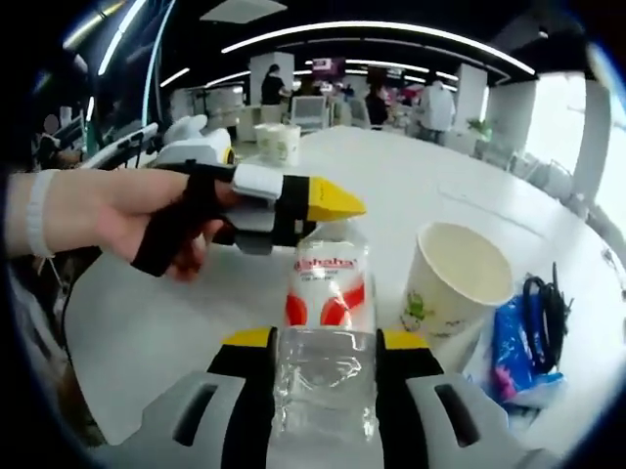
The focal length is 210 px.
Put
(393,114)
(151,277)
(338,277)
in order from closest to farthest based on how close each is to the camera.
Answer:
(338,277) → (151,277) → (393,114)

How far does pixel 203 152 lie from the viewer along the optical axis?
0.438 feet

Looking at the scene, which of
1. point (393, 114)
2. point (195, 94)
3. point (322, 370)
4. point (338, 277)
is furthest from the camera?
point (195, 94)

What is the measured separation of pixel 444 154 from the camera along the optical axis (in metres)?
0.636

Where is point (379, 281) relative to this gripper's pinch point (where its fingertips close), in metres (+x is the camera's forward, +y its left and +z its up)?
(0.062, -0.042, 0.014)

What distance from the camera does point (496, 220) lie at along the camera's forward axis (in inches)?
11.52

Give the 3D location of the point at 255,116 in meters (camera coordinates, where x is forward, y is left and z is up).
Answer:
(3.121, 1.198, 2.187)

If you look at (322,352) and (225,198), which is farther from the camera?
(225,198)

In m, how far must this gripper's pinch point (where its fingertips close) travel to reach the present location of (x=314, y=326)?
0.044

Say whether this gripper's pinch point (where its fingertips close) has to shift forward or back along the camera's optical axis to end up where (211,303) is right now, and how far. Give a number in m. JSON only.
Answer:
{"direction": "forward", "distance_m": 0.034}

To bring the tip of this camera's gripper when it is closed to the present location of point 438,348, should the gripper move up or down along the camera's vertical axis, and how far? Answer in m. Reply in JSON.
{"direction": "down", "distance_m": 0.032}

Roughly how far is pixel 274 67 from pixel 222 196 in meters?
3.557

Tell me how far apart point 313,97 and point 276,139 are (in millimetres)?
2341

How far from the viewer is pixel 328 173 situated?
39.3 cm

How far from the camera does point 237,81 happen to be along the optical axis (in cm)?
339.4

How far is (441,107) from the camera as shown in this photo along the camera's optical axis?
1.746 meters

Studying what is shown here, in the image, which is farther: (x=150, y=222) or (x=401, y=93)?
(x=401, y=93)

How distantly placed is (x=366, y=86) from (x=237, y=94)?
2.880m

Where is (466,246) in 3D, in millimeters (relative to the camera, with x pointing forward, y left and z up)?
(120, -100, -6)

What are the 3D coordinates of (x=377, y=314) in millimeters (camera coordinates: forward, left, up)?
(162, -46, -64)

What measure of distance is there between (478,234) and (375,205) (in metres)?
0.192

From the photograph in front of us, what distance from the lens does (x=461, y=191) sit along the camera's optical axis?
37.7cm

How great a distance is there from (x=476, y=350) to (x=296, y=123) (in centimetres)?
273.7

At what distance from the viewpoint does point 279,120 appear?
2.744 meters

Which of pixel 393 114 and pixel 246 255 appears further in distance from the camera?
pixel 393 114

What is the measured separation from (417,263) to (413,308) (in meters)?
0.031

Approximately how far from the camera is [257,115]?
10.130 ft
